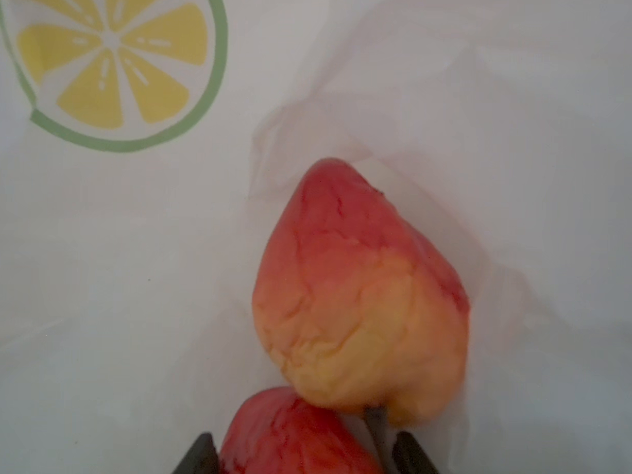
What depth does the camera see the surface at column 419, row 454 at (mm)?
76 mm
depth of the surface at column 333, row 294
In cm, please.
7.6 cm
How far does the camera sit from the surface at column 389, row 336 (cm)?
7.5 cm
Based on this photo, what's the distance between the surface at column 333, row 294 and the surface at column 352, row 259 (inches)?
0.3 in
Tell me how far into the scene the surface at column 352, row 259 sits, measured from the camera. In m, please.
0.078 m
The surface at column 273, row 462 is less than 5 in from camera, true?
yes
